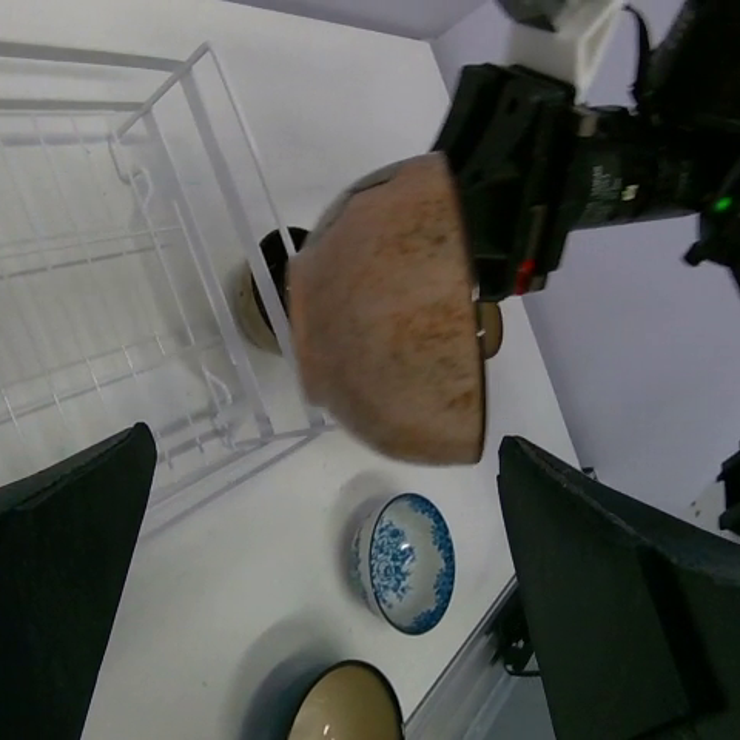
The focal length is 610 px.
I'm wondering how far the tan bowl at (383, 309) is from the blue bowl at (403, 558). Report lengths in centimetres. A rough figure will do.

about 43 cm

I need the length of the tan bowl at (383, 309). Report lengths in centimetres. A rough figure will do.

about 10 cm

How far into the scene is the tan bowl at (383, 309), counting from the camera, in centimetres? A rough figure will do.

about 20 cm

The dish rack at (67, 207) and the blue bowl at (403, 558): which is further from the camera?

the blue bowl

